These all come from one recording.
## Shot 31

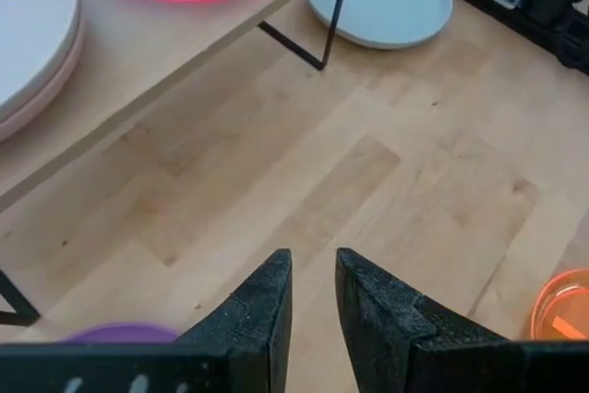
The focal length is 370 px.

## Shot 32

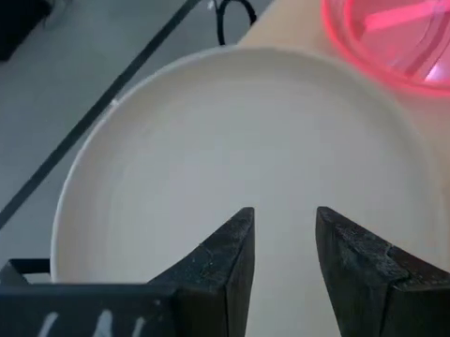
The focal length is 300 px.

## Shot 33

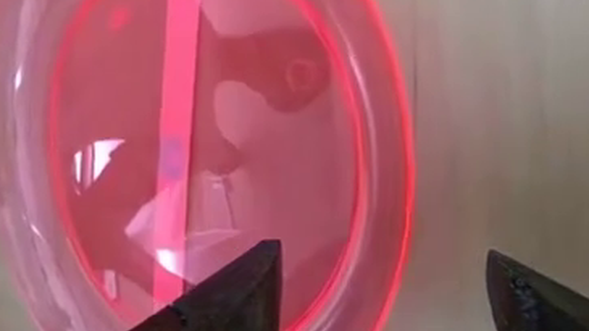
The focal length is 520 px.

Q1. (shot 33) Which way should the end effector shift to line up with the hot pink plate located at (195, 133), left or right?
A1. left

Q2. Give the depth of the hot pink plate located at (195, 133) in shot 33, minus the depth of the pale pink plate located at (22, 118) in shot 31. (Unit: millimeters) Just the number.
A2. -40

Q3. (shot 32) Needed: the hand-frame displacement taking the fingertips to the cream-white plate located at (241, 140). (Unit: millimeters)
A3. left: 24 / up: 6 / forward: 98

